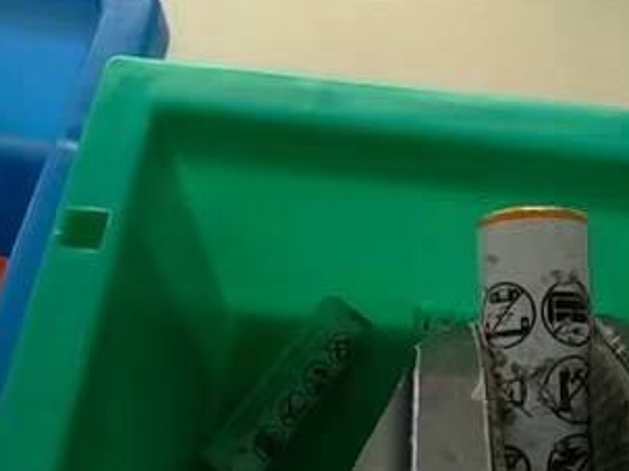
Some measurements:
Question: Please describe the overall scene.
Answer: A gripper holds a pale cylindrical battery with an orange band at its top and black printed symbols, above a green plastic bin. A second cylinder with similar symbols lies in the shadow inside the bin. Part of a blue container is visible on the left, and a pale beige surface lies behind the bin.

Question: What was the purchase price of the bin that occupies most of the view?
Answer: The price of the bin cannot be determined from the photo.

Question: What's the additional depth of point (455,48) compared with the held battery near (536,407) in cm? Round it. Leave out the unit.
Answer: 16

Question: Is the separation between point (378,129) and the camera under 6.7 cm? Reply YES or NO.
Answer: NO.

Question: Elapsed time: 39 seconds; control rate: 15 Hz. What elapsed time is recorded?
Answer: 39 seconds.

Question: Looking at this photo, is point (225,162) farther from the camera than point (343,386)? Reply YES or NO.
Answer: NO.

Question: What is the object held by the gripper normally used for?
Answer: Powering small electronic devices.

